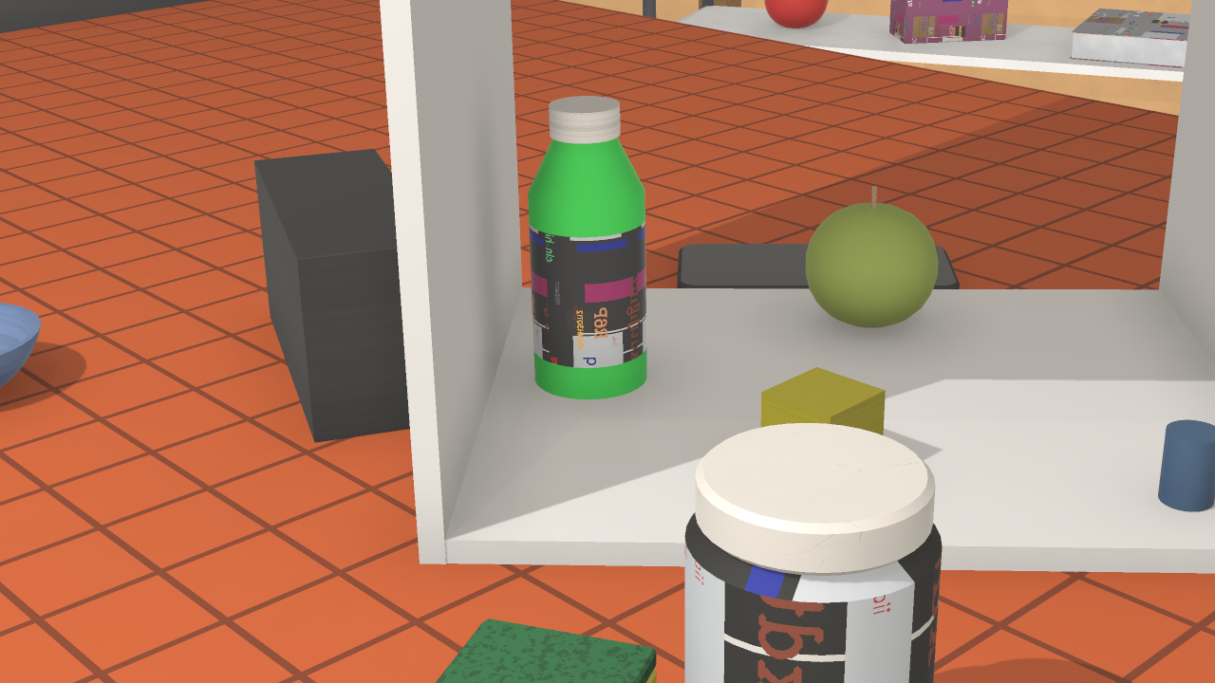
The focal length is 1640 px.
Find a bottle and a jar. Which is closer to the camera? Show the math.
Bottle: pixel (588, 256), depth: about 68.9 cm
Jar: pixel (812, 560), depth: about 41.2 cm
Comparison: 41.2 < 68.9
Closer to the camera: jar
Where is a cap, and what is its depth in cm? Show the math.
Location: (1188, 466)
Edge pixels: (1186, 420), (1186, 510)
Apparent size = 510 - 420 = 90 px
True size: about 3.3 cm
Distance = focal length * true size / apparent size = 1640 * 3.3 / 90 = 60.1 cm
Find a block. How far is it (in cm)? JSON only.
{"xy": [336, 288], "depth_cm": 67.9}
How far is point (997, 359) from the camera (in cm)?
74.7
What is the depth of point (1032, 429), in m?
0.677
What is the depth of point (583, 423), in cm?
69.1
